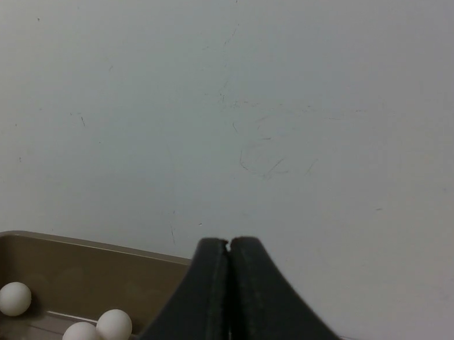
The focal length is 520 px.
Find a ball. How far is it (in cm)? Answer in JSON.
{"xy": [14, 294], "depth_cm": 63.1}
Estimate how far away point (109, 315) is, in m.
0.590
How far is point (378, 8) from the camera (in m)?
0.536
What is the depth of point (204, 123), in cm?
63.2
